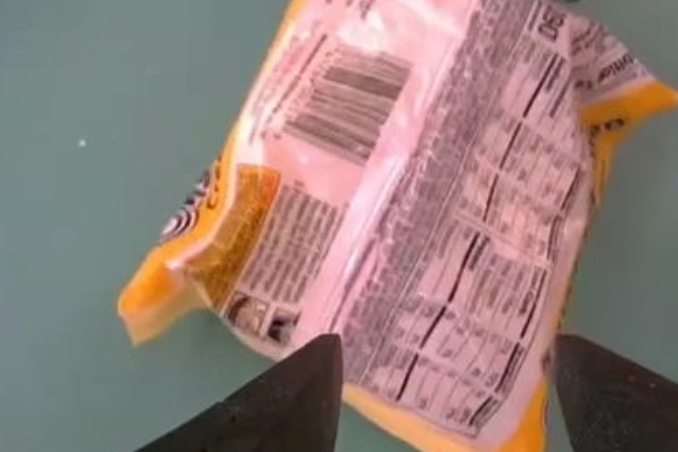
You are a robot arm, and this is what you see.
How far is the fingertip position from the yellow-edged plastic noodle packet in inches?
1.4 inches
